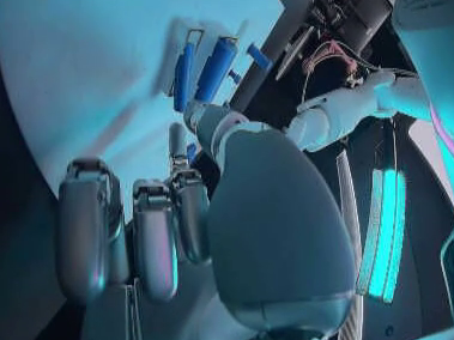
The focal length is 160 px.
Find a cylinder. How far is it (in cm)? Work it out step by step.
Pixel: (219, 70)
Endpoints: (204, 64), (226, 74)
Size in the image = √((226 - 204)² + (74 - 64)²) = 24 px
Real size ≈ 2.3 cm
Depth = focal length × real size / size in the image = 160 × 2.3 / 24 = 15.3 cm
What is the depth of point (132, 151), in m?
0.164
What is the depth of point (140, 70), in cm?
10.5
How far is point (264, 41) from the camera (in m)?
0.289
